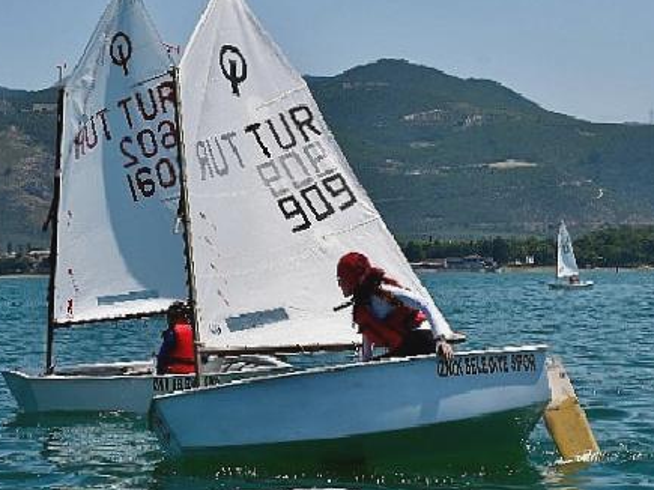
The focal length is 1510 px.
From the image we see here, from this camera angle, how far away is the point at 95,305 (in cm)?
2739

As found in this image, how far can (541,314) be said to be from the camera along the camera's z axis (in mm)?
75208

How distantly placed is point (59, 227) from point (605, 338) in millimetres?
26098

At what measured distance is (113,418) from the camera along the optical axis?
2588 cm

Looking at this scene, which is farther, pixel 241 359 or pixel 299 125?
pixel 241 359

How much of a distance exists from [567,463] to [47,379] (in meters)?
10.7

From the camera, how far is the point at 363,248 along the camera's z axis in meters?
20.5

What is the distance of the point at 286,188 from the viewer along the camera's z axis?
803 inches

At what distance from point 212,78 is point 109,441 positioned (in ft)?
21.3

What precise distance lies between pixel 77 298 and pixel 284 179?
27.3 feet

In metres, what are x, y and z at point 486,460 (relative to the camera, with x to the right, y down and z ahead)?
(1.95, 2.64, 18.51)

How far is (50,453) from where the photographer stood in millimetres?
22559

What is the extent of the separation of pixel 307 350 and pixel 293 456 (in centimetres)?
230

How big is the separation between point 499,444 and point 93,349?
121 feet

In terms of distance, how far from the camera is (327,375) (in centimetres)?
1774

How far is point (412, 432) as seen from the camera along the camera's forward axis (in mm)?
17806

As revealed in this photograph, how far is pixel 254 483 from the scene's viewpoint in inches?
721

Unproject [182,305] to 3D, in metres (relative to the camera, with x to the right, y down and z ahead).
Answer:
(-2.33, 0.98, 24.51)

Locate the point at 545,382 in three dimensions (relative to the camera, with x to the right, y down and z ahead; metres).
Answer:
(2.61, 1.65, 18.13)

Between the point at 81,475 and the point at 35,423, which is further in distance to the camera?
the point at 35,423
